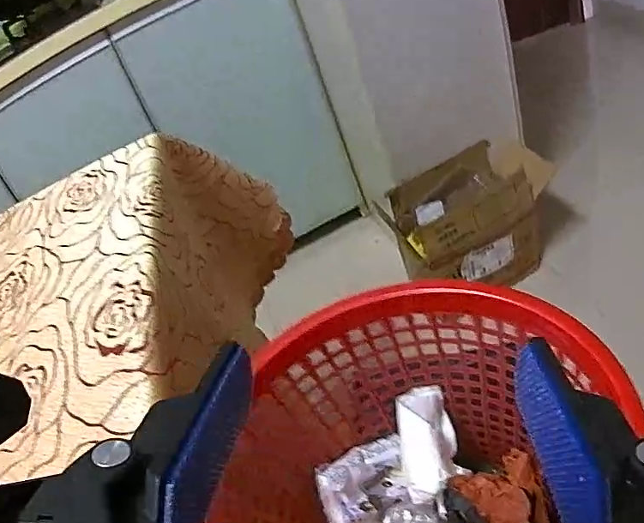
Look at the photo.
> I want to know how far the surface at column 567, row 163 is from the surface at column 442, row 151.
About 48.7 cm apart.
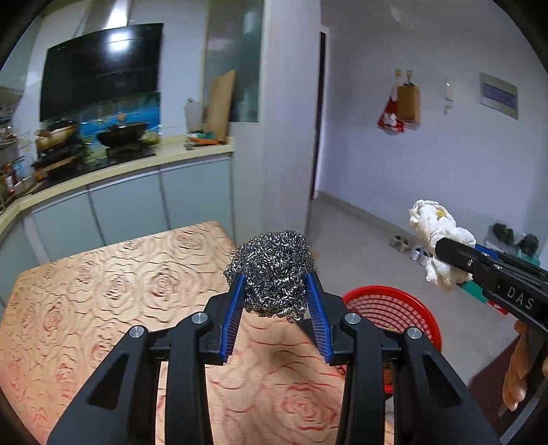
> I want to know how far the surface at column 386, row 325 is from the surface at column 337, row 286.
About 92.4 cm apart.
